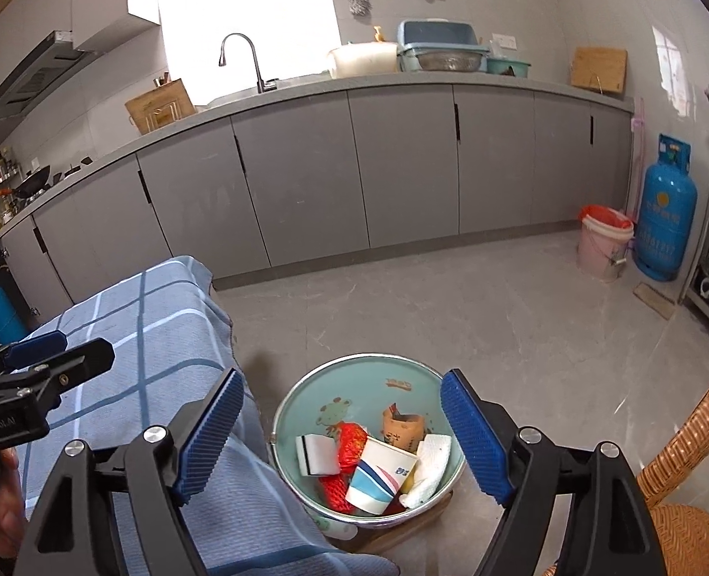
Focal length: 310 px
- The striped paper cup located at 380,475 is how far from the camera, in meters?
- 0.304 meters.
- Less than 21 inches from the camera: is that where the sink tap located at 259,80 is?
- No.
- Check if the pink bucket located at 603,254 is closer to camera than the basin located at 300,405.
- No.
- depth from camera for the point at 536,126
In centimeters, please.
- 104.3 centimeters.
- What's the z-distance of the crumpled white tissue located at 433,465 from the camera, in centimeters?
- 31.5 centimeters.
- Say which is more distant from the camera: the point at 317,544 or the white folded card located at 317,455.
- The white folded card located at 317,455.
